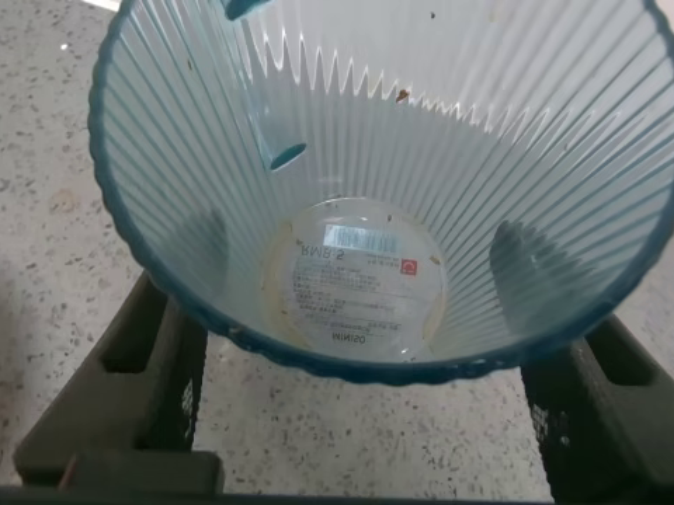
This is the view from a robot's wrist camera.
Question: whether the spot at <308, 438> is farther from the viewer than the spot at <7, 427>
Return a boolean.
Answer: True

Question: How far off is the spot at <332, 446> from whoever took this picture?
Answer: 219 mm.

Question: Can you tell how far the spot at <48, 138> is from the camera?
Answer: 230 mm.

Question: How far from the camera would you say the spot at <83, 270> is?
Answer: 210 mm.

